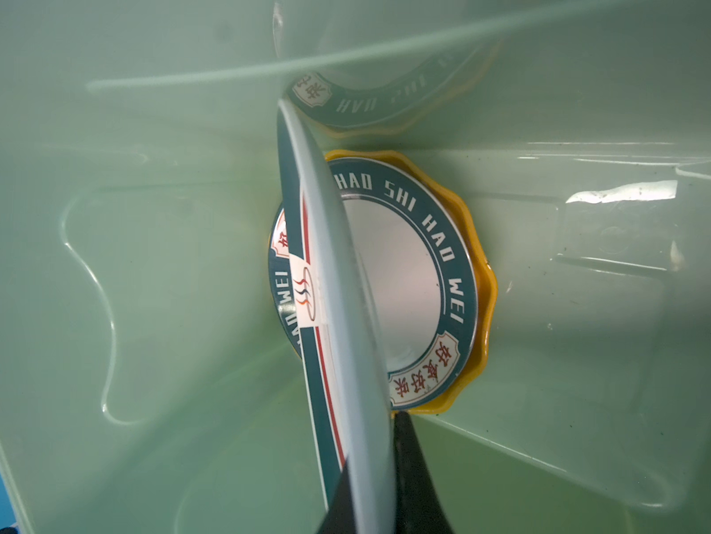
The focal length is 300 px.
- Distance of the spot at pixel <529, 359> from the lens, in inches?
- Somewhere near 7.7 in.
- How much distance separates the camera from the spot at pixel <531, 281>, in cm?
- Close to 18.5 cm.
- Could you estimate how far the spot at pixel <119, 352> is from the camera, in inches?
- Approximately 7.7 in.
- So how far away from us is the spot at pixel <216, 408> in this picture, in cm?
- About 24.3 cm.
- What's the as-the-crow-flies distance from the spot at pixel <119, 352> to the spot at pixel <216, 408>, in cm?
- That's roughly 8.2 cm.
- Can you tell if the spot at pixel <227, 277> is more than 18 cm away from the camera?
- Yes.
